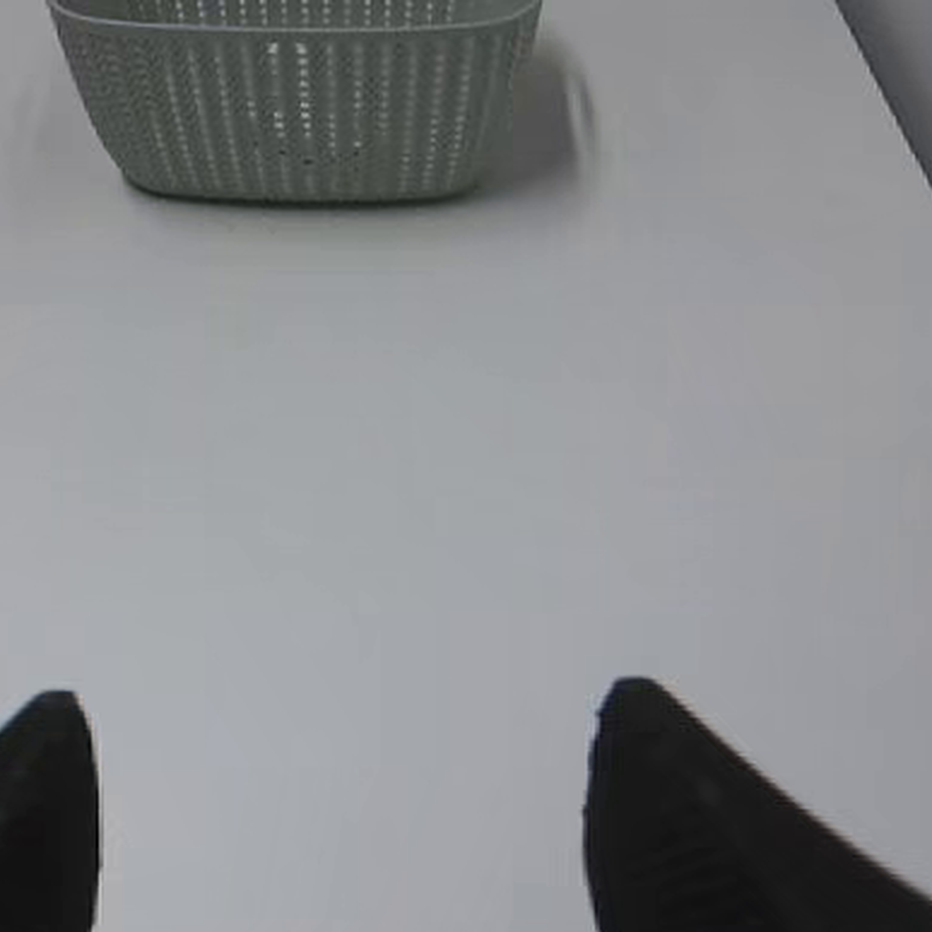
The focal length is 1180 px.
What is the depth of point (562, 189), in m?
0.513
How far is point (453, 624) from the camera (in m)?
0.381
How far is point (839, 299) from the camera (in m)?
0.468
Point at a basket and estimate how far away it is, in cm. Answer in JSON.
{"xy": [217, 97], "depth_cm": 46.0}
